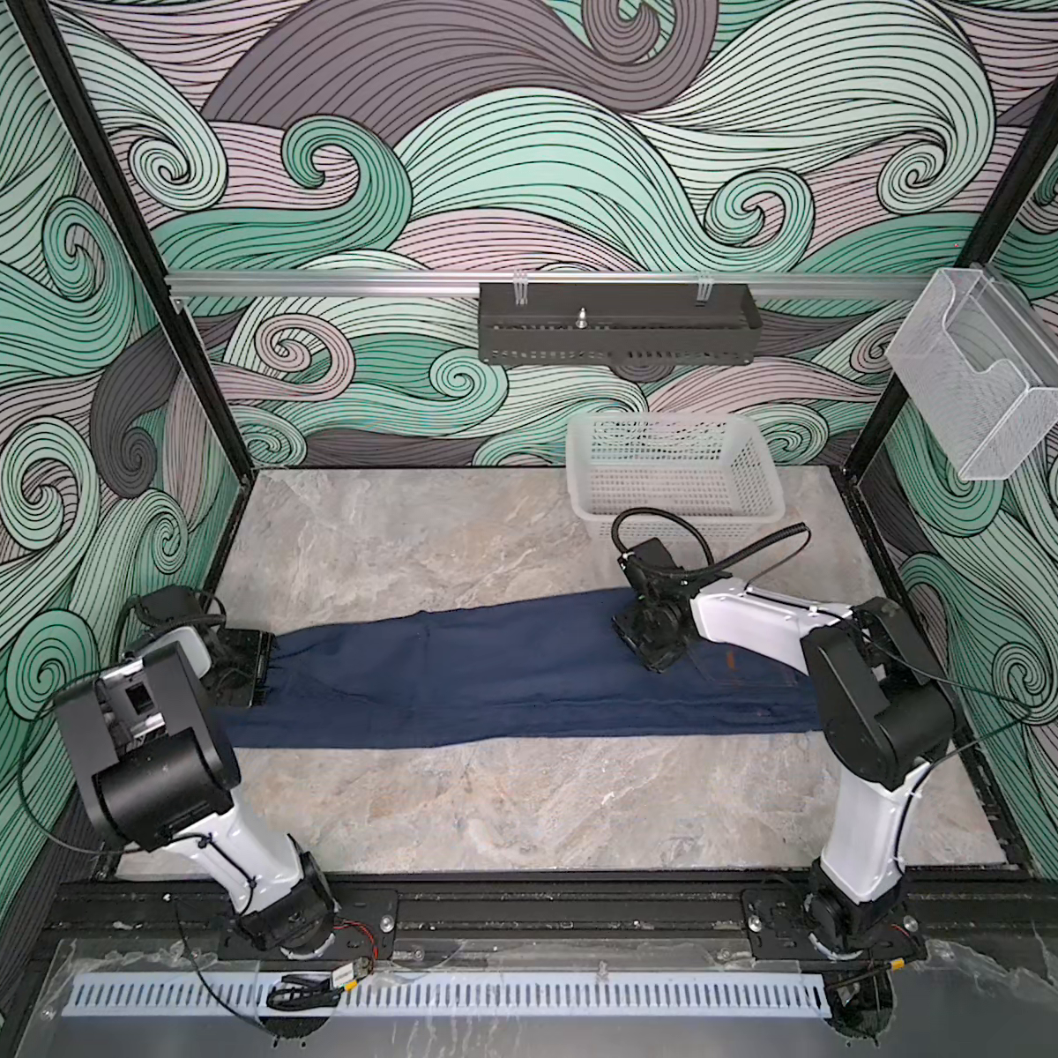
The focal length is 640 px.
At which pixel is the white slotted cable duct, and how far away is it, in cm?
(195, 994), 70.7 cm
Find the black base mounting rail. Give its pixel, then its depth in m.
(419, 922), 0.758 m
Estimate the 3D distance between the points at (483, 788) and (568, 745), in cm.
13.0
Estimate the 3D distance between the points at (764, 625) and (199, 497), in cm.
96.3
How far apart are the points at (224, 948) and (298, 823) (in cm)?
14.7
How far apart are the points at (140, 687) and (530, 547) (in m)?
0.70
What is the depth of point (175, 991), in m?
0.71
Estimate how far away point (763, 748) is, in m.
0.89
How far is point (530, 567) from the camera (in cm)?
110.4
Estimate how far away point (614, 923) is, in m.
0.76
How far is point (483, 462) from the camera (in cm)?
128.2
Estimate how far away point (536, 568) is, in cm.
110.2
